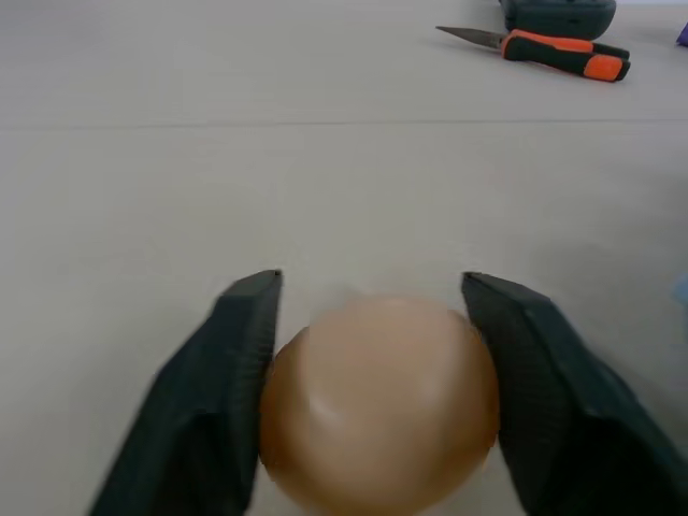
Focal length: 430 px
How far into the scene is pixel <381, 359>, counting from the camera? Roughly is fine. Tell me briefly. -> It's 3 inches away.
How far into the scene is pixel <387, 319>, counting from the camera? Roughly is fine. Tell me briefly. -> It's 3 inches away.
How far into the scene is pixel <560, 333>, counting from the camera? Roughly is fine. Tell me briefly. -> It's 3 inches away.
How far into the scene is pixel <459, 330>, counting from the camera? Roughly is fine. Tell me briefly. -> It's 3 inches away.
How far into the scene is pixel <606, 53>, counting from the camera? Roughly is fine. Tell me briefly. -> It's 12 inches away.
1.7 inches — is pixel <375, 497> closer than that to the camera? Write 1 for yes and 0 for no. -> 0
